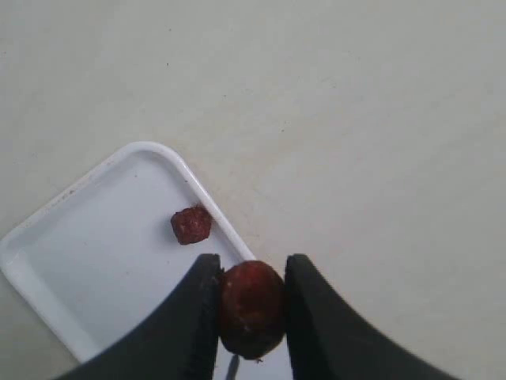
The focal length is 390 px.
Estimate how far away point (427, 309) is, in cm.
26.8
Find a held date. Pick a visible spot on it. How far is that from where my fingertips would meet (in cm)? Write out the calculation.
Where the fingertips would meet: at (249, 278), depth ≈ 12.0 cm
Held date: at (251, 306), depth ≈ 10.4 cm
Ahead = object depth - fingertip depth = 10.4 - 12.0 = -1.6 cm
Right of the fingertips ≈ 0.0 cm
Down from the fingertips ≈ 0.3 cm
Straight-line distance = sqrt(ahead^2 + right^2 + down^2) = sqrt((-1.6)^2 + 0.0^2 + 0.3^2) = 1.6 cm
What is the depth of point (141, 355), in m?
0.067
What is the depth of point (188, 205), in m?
0.277
